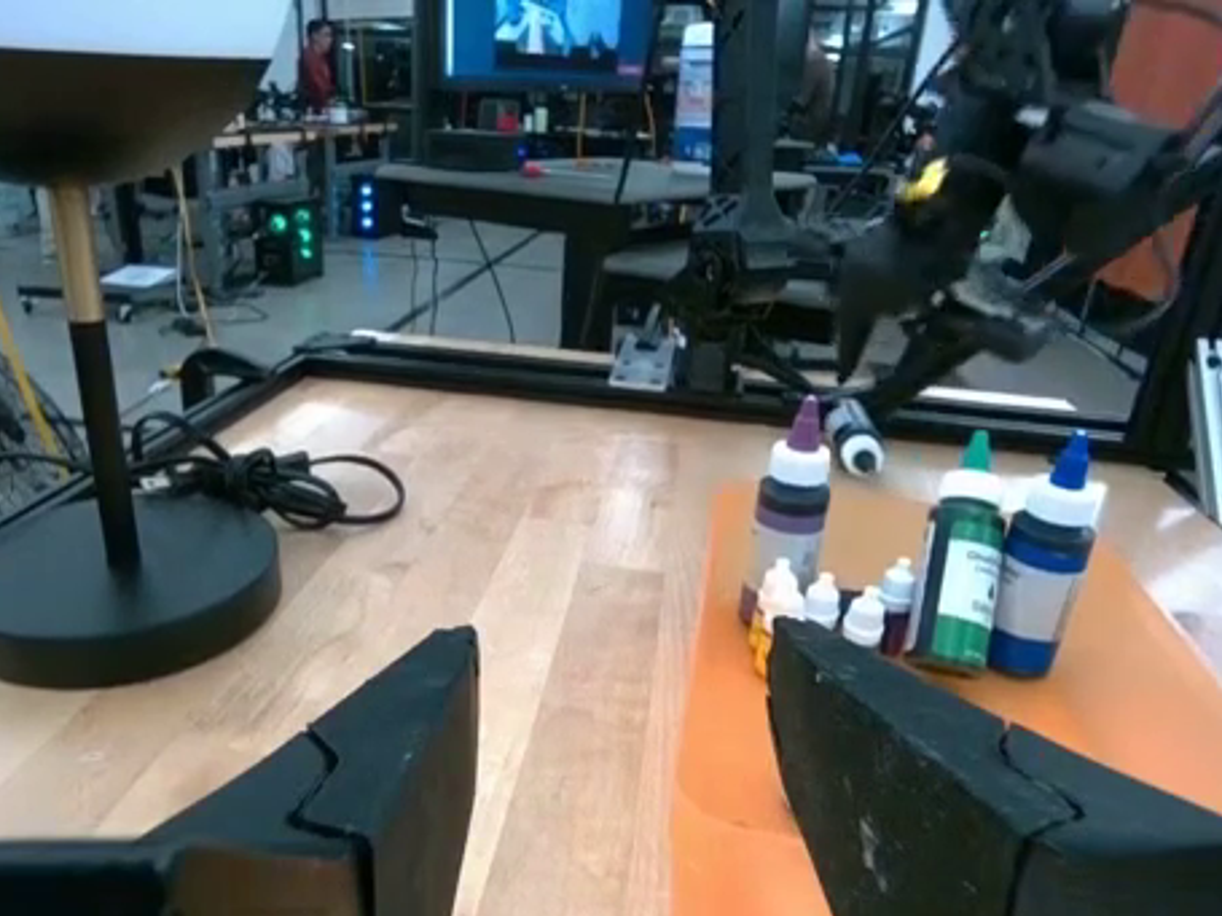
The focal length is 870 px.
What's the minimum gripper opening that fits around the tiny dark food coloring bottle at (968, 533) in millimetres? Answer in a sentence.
The span of the tiny dark food coloring bottle at (968, 533) from edge to edge is 31 millimeters.
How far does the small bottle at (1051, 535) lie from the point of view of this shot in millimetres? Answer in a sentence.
From where the picture was taken, the small bottle at (1051, 535) is about 385 millimeters away.
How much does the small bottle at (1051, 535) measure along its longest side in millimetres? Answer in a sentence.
Judging from the image, the small bottle at (1051, 535) is about 116 millimeters long.
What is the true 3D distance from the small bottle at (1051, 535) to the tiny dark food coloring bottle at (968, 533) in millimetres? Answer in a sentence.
The straight-line distance between the small bottle at (1051, 535) and the tiny dark food coloring bottle at (968, 533) is 34 millimeters.
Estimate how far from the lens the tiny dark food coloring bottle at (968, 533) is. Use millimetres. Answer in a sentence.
The depth at the tiny dark food coloring bottle at (968, 533) is 399 millimeters.
